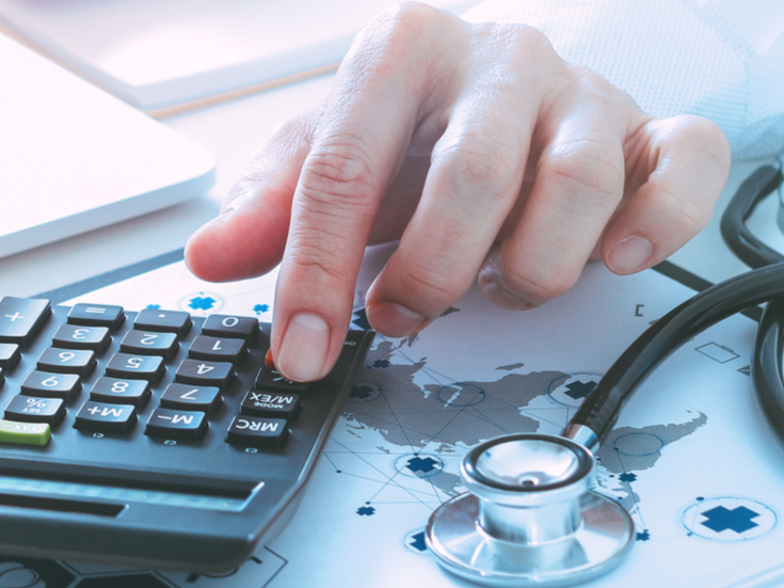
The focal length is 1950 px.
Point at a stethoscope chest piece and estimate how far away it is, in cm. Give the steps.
Location: (528, 518)
Opposite edges: (430, 521), (627, 515)
Size in pixels = sqrt((627 - 430)**2 + (521 - 515)**2) = 197 px
True size ~ 4.0 cm
Depth = focal length * true size / size in pixels = 1950 * 4.0 / 197 = 39.6 cm
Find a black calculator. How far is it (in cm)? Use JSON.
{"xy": [90, 440], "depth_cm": 41.7}
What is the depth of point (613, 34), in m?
0.556
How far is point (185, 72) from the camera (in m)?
0.621
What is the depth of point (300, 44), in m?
0.640
